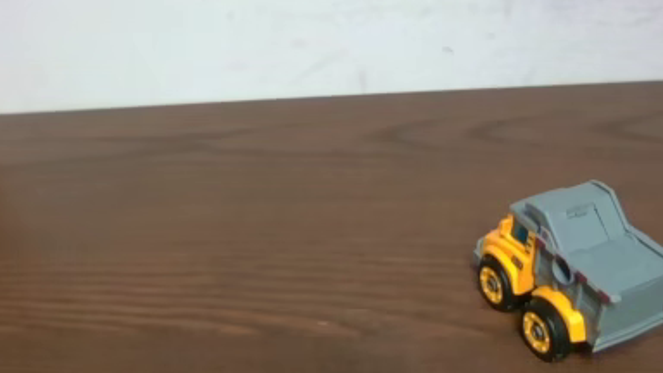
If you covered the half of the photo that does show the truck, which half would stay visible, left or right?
Left.

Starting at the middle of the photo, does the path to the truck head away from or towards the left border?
Away from.

